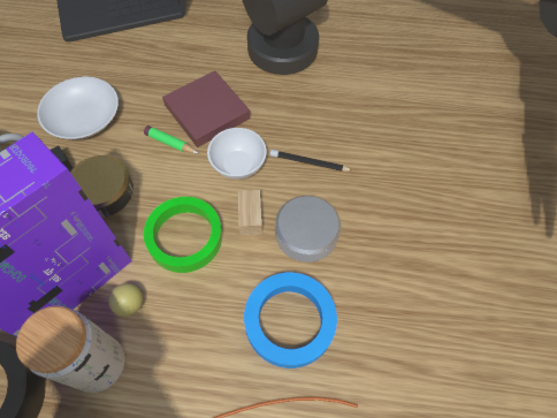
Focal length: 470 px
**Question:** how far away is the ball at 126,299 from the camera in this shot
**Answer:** approximately 21.4 inches

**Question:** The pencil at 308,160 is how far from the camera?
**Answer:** approximately 26.5 inches

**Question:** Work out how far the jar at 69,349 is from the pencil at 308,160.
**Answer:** approximately 15.7 inches

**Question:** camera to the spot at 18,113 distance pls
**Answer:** approximately 28.2 inches

